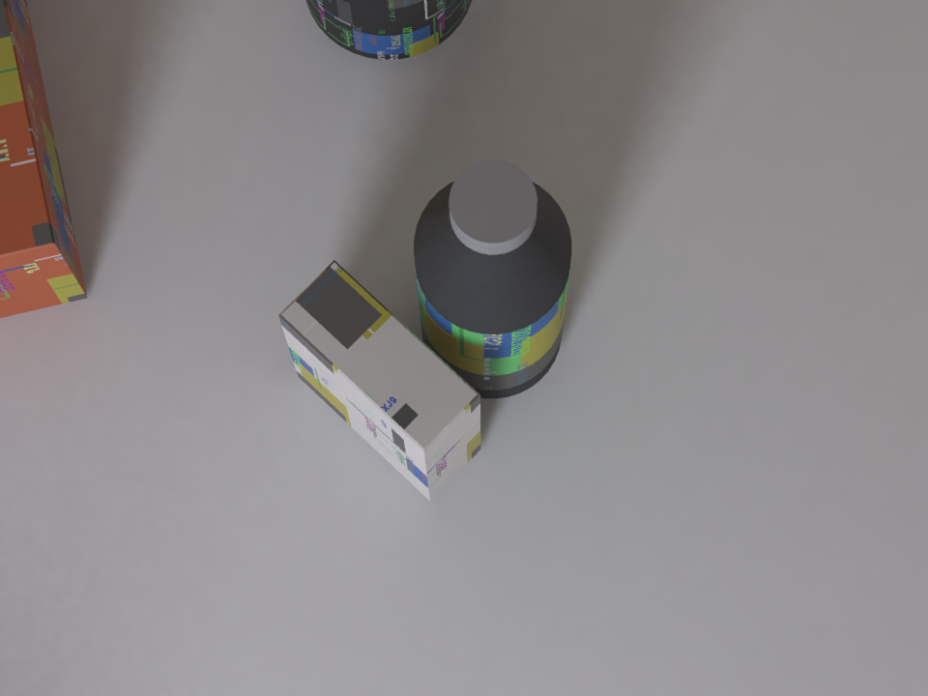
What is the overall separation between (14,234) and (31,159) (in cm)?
3.0

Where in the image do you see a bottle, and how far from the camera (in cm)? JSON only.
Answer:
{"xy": [493, 277], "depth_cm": 79.2}

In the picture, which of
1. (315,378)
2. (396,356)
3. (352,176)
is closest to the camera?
(396,356)

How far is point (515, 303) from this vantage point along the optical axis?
2.636 ft

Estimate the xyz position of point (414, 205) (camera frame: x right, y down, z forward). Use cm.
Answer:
(-2.1, -5.9, 94.2)

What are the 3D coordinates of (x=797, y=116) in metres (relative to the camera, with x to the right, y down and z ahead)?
(0.140, -0.097, 0.951)

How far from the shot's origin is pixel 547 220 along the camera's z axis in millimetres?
799

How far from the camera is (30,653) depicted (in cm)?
89.5

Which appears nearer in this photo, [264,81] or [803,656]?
[803,656]

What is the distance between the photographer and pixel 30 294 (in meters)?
0.91

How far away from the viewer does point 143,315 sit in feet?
3.05

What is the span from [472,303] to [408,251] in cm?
13.8

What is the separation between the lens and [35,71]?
3.074 ft

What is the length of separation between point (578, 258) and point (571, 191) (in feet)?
0.10

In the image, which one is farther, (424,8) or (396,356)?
(424,8)

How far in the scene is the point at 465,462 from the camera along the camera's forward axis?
0.91 metres

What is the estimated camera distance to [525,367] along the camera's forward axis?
88.4 centimetres

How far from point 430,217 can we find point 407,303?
4.97 inches
